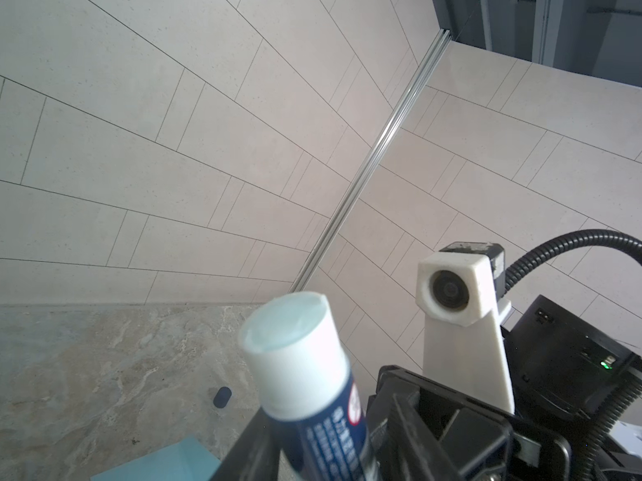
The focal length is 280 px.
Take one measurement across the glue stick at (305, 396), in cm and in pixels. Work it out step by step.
Physical span ≈ 2.4 cm
Edges: (264, 411), (353, 379)
Span in the image = sqrt((353 - 264)^2 + (411 - 379)^2) = 95 px
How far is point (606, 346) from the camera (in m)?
0.17
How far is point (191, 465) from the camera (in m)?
0.41
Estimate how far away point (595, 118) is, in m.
0.63
